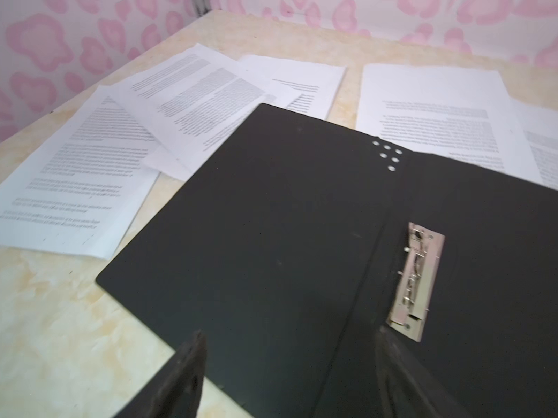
1. Which direction, right or left from the camera's perspective, does the metal clip at column 407, row 317 travel if someone pushes it directly away from the black folder at column 268, row 258?
Right
2. To push the metal clip at column 407, row 317 away from the gripper, which side of it should your hand go on, left or right, as seen from the camera?
Left
